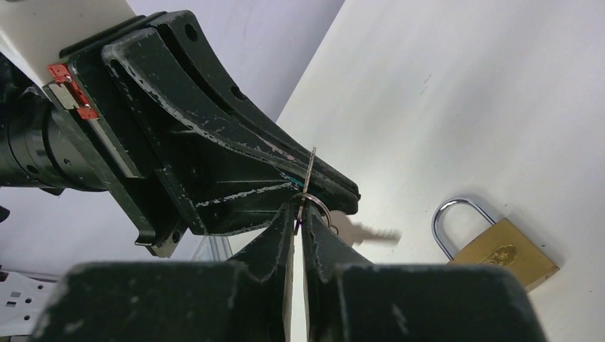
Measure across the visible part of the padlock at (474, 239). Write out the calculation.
Actual size ≈ 10.6 cm
Opposite edges: (433, 218), (547, 278)
Size in the image = √((547 − 433)² + (278 − 218)²) = 129 px
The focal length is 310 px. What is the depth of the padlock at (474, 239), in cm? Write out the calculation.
Distance from the camera = focal length × actual size ÷ size in the image = 310 × 10.6 ÷ 129 = 25.5 cm
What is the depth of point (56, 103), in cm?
10.7
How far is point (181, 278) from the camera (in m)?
0.033
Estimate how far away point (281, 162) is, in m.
0.139
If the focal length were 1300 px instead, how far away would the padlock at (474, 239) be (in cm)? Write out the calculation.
Distance from the camera = focal length × actual size ÷ size in the image = 1300 × 10.6 ÷ 129 = 106.8 cm
